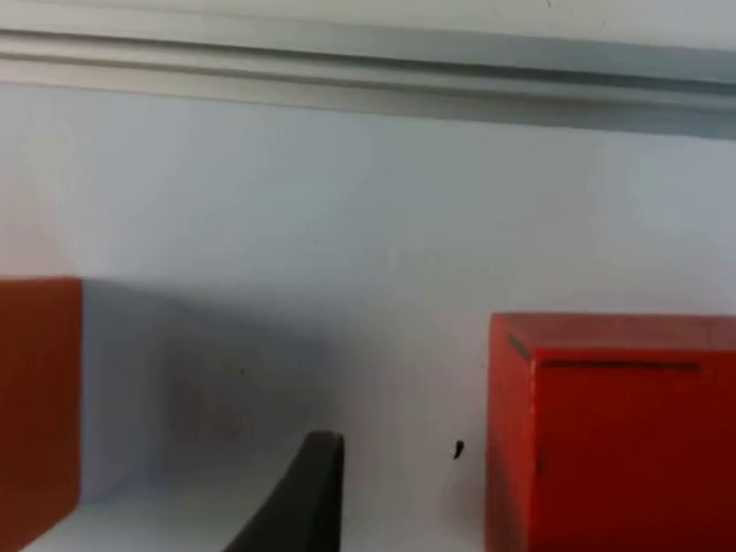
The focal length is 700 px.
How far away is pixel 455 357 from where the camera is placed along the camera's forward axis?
0.497ft

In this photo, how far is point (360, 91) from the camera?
0.152 m

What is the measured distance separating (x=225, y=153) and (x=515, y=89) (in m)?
0.064

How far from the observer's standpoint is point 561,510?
4.00 inches

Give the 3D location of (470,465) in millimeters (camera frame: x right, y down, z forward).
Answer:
(22, 37, 152)

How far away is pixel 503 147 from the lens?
5.87 inches

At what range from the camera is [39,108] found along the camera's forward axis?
6.24 inches

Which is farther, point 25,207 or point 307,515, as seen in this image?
point 25,207

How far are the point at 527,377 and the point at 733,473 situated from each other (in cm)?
3.1

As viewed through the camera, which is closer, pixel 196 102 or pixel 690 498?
pixel 690 498

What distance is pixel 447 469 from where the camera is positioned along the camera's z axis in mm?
152

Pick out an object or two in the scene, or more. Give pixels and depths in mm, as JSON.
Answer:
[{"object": "red cube", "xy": [621, 437], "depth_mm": 100}, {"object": "orange cube", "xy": [35, 403], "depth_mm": 135}]

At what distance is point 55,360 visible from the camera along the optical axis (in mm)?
144

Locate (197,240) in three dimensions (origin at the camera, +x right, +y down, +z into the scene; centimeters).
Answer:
(-3.8, -1.2, 15.6)

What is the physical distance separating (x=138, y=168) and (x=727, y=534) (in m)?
0.132

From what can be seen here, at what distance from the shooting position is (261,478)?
6.15 inches

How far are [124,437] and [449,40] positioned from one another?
0.369ft
